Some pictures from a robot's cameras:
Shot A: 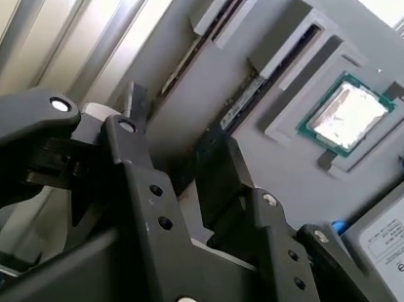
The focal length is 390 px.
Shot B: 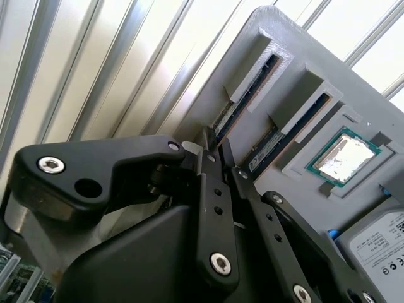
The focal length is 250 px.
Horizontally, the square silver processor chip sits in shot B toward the right.
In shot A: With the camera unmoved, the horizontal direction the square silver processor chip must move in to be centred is left.
